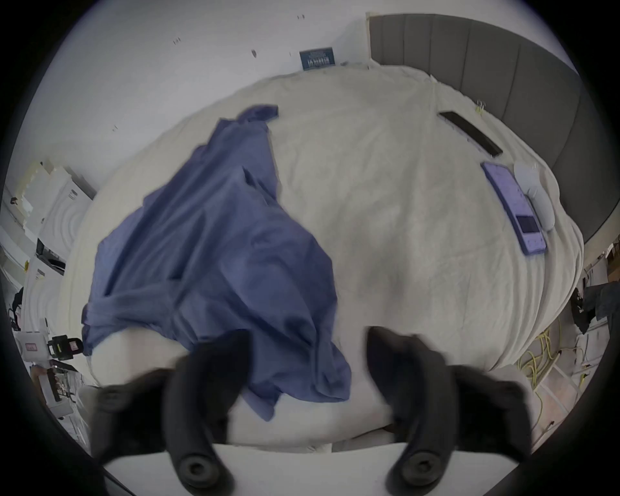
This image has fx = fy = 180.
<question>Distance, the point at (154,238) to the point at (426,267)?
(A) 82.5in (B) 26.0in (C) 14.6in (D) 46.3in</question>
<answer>(C) 14.6in</answer>
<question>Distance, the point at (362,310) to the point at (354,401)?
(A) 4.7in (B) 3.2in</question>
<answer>(B) 3.2in</answer>
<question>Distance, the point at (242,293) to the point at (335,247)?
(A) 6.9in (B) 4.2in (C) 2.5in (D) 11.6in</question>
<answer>(B) 4.2in</answer>
